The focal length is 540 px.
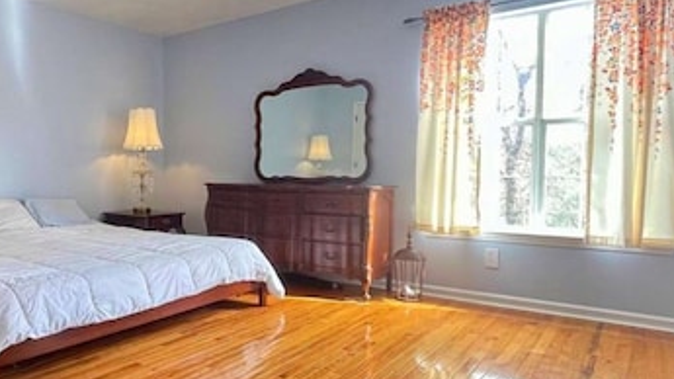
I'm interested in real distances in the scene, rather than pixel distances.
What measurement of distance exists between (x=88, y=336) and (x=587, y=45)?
3673mm

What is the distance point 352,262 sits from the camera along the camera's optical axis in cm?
424

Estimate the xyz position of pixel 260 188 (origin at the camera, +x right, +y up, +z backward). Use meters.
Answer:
(-0.68, 0.01, -4.62)

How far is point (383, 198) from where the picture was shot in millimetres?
4430

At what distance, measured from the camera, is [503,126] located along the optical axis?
4.28 metres

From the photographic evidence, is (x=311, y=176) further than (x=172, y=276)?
Yes

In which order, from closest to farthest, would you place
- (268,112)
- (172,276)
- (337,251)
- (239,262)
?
(172,276) → (239,262) → (337,251) → (268,112)

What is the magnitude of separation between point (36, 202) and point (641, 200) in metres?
4.37

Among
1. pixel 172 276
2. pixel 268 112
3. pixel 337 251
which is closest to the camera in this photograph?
pixel 172 276

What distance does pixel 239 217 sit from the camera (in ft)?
15.6

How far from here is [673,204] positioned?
3.66 meters

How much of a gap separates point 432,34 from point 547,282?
78.2 inches

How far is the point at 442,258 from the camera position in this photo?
4.44m

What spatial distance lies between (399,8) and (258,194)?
1.90m

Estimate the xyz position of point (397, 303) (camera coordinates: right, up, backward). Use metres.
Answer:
(0.42, -0.85, -4.18)

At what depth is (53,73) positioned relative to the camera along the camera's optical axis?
453 cm

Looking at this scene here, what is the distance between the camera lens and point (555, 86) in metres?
4.15

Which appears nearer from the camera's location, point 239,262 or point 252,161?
point 239,262

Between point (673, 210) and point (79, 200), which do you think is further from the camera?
point (79, 200)

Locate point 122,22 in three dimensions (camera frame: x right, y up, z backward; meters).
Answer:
(-2.16, 1.68, -5.09)

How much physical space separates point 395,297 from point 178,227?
7.53 feet

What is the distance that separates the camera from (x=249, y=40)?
5.22 m

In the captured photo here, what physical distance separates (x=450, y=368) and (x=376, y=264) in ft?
4.92
